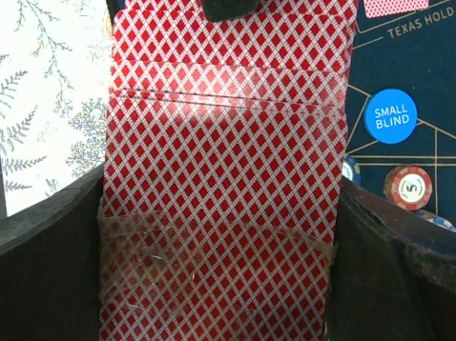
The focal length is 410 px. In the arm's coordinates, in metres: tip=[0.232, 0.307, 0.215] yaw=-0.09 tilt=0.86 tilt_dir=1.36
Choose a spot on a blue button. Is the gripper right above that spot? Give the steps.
Blue button: at (391, 116)
Where the gripper would land: (213, 167)
Offset right in the picture ≈ 0.190 m
Offset up in the picture ≈ 0.012 m
Picture right, in the arm's axes = (cos(yaw), sin(yaw)) = (cos(-0.09), sin(-0.09)) = (0.996, -0.090)
Picture up, in the arm's axes = (-sin(yaw), cos(yaw)) = (0.090, 0.996)
Move = offset right · picture right + offset up · picture up = 0.190 · (0.996, -0.090) + 0.012 · (0.090, 0.996) = (0.190, -0.005) m
Goal = tip + move = (0.232, 0.307) + (0.190, -0.005) = (0.422, 0.302) m
Length of the move = √(0.190² + (-0.005)²) = 0.190 m
Lined up (within 0.02 m)? 0.190 ≥ 0.02, so no
